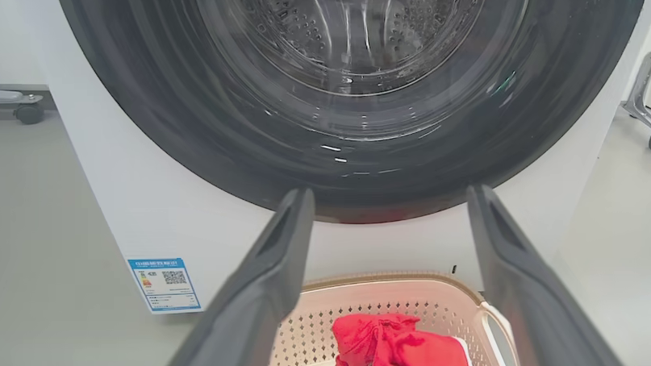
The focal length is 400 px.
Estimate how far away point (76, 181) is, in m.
0.739
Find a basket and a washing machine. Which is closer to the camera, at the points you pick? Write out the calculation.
Basket: at (431, 297), depth ≈ 45.8 cm
Washing machine: at (331, 18), depth ≈ 37.8 cm
Compare the depths: 37.8 < 45.8
Answer: washing machine
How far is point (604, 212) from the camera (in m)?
0.809
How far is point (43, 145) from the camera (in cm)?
82.5
